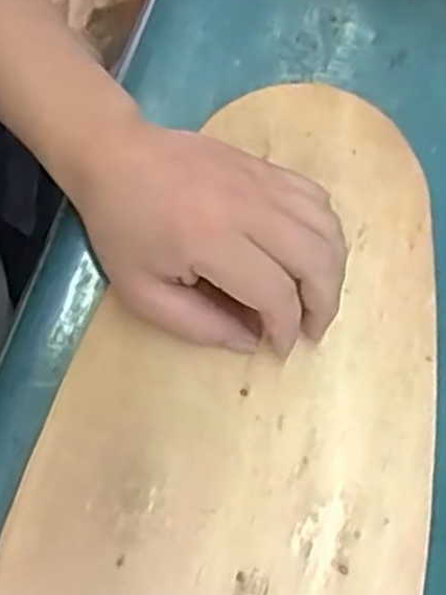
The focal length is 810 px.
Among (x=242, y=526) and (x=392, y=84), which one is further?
(x=392, y=84)

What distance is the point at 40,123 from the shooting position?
404 mm

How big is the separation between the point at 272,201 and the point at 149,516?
6.75 inches

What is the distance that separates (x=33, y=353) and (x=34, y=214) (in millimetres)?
148

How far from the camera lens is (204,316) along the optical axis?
40.7cm

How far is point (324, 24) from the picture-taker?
47.4cm

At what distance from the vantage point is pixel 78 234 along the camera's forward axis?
0.447 meters

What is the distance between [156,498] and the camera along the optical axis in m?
0.420

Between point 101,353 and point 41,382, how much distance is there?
38mm

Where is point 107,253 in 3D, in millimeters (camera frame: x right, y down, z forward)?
(-58, -22, 399)

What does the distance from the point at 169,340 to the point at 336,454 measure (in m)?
0.104

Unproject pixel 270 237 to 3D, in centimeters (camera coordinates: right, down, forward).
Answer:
(2.2, -2.8, 38.4)

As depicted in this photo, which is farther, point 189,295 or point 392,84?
point 392,84

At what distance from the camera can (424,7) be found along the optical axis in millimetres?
480

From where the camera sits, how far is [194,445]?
426mm

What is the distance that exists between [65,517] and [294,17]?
0.307 meters

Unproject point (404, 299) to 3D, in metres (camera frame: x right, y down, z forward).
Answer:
(0.096, 0.001, 0.439)

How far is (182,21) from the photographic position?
47.2cm

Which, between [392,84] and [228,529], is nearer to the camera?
[228,529]

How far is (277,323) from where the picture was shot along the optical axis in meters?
0.391

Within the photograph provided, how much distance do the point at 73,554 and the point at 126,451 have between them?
0.190 feet
